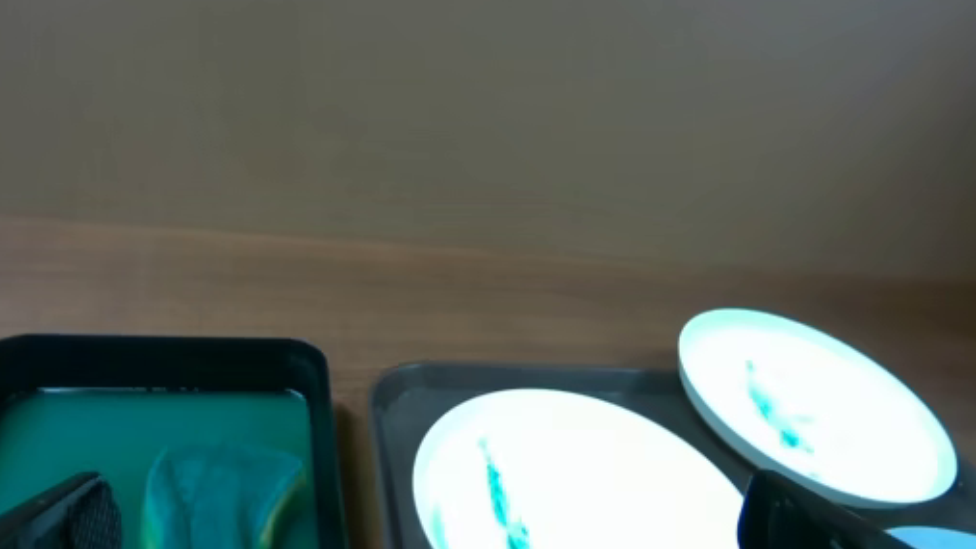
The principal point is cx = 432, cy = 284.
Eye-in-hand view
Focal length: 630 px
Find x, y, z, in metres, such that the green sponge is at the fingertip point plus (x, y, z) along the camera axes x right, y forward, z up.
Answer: -0.093, 0.184, -0.056
